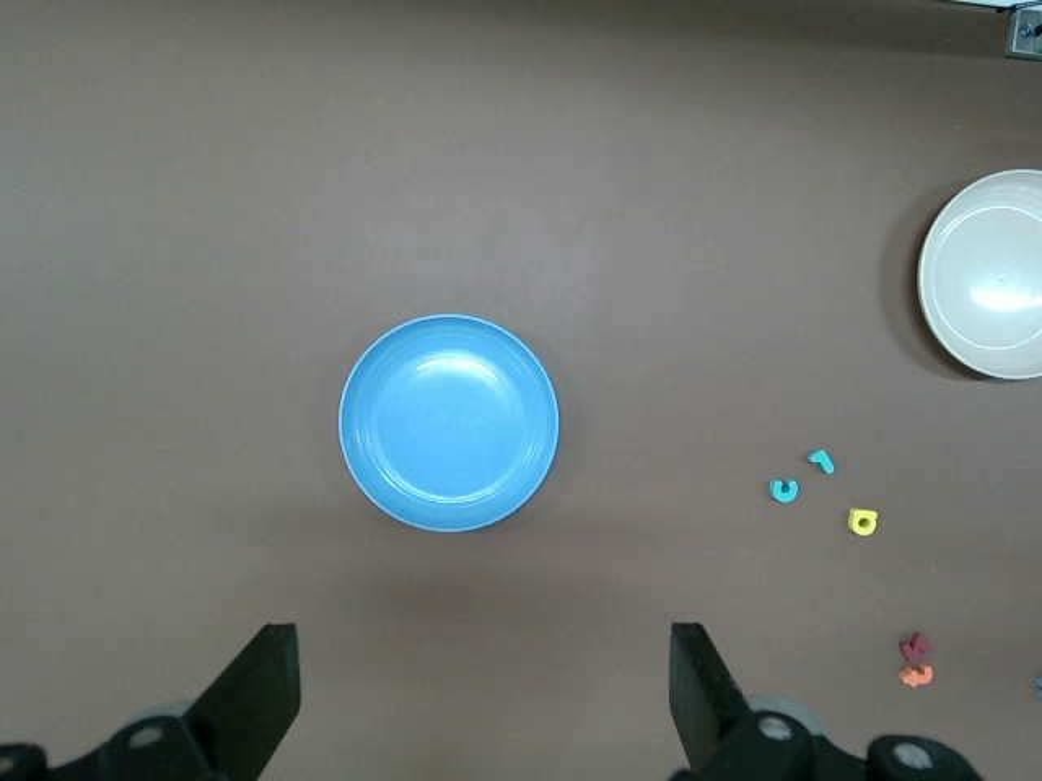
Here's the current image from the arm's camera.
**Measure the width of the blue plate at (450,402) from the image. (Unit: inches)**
Somewhere near 7.7 in.

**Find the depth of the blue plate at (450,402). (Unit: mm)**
588 mm or so.

